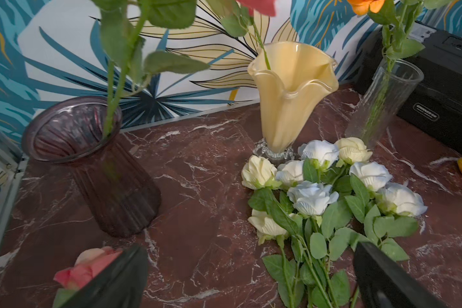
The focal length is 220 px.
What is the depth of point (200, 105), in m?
0.60
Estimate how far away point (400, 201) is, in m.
0.40
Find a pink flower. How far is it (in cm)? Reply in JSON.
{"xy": [94, 260], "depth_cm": 30.3}
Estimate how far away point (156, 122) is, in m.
0.57
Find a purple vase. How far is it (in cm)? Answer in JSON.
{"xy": [62, 137], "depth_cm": 26.9}
